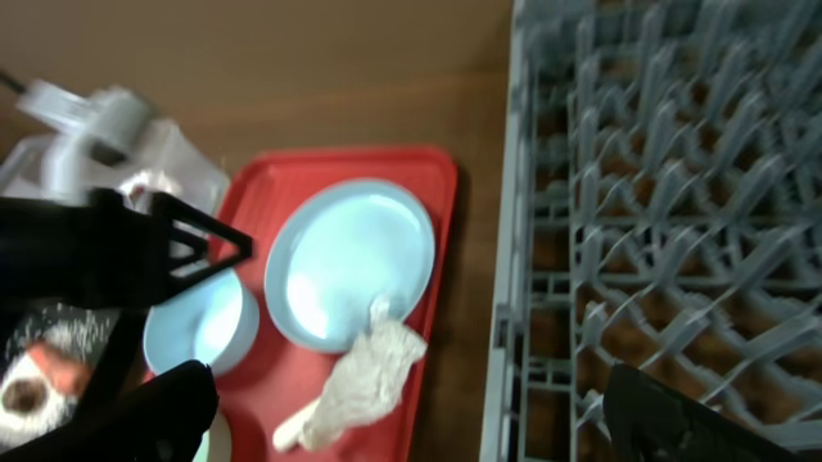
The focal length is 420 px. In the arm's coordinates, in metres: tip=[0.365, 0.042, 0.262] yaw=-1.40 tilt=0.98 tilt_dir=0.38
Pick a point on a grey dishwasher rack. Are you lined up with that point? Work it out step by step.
Grey dishwasher rack: pixel (668, 193)
Spot straight below the gripper: (493, 434)
Offset right in the picture ≈ 0.137 m
Offset up in the picture ≈ 0.157 m
Picture right, in the arm's axes = (cos(yaw), sin(yaw)) = (cos(-1.40), sin(-1.40)) = (0.170, -0.985)
Picture up, in the arm's axes = (-sin(yaw), cos(yaw)) = (0.985, 0.170)
Move = offset right × picture right + offset up × picture up = 0.137 × (0.170, -0.985) + 0.157 × (0.985, 0.170) = (0.178, -0.108) m
Goal = tip + move = (0.365, 0.042) + (0.178, -0.108) = (0.543, -0.066) m
Distance to move = √(0.178² + (-0.108)²) = 0.208 m
Lined up (within 0.02 m)? 0.208 ≥ 0.02, so no
